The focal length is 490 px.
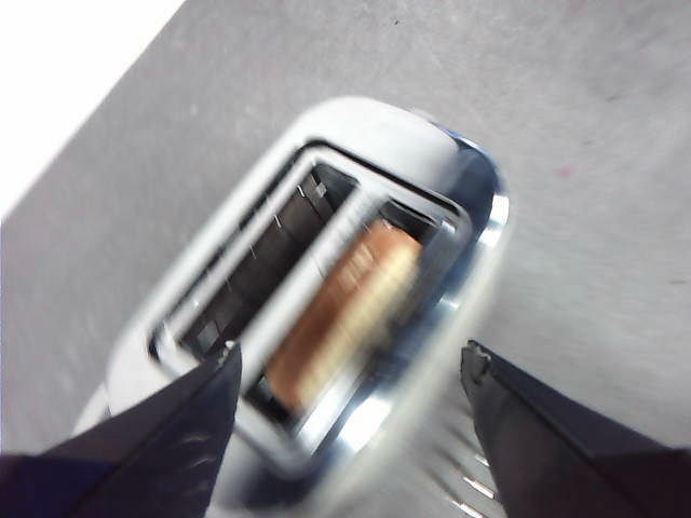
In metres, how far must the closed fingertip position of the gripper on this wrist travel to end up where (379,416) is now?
0.131

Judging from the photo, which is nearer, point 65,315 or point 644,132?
point 644,132

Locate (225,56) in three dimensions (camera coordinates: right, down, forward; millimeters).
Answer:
(-156, -248, 599)

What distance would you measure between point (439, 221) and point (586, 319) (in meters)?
0.213

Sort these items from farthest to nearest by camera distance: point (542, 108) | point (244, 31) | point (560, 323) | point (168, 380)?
point (244, 31), point (542, 108), point (560, 323), point (168, 380)

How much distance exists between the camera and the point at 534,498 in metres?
0.094

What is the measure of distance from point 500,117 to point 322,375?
35.3 cm

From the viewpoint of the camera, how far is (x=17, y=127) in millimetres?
545

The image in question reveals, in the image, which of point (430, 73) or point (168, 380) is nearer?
point (168, 380)

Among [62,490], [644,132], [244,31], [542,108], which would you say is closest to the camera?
[62,490]

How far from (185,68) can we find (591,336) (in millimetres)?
541

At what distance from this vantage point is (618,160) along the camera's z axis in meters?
0.450

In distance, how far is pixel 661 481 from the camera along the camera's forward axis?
6.1 centimetres

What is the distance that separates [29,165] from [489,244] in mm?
560

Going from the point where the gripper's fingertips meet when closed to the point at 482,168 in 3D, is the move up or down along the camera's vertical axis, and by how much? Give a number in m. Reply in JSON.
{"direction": "up", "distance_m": 0.079}

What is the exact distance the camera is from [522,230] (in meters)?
0.449

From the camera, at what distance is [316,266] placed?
28.4 cm

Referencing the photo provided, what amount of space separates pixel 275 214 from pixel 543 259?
0.831ft

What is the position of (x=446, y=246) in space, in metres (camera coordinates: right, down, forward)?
(0.051, -0.007, 0.267)

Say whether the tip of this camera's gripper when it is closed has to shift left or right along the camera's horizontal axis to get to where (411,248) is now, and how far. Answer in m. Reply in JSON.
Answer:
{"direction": "right", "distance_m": 0.032}

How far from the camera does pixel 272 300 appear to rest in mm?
285

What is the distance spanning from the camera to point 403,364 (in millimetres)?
249

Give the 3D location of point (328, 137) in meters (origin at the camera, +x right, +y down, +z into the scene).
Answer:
(-0.016, -0.078, 0.311)

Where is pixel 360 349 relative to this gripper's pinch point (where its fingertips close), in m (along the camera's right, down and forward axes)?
(0.003, 0.020, 0.121)

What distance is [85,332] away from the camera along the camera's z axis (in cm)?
51.6

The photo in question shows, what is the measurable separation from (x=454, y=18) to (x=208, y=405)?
55.0 cm

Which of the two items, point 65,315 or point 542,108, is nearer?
point 542,108
